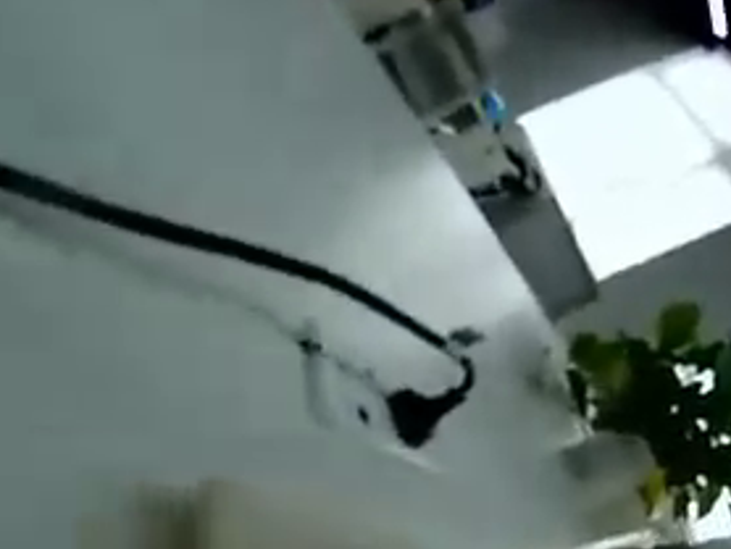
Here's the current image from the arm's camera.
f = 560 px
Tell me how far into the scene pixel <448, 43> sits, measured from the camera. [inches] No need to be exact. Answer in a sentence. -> The camera sees pixel <448, 43> at a depth of 95 in.
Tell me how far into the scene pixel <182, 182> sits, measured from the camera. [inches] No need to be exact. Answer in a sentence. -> The camera sees pixel <182, 182> at a depth of 9 in.
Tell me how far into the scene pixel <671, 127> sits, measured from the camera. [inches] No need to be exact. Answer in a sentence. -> The camera sees pixel <671, 127> at a depth of 127 in.
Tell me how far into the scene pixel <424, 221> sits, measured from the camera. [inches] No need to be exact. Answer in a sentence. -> The camera sees pixel <424, 221> at a depth of 24 in.
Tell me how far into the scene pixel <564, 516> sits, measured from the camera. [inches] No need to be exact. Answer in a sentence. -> The camera sees pixel <564, 516> at a depth of 23 in.
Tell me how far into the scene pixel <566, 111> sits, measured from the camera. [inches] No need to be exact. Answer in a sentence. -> The camera sees pixel <566, 111> at a depth of 151 in.
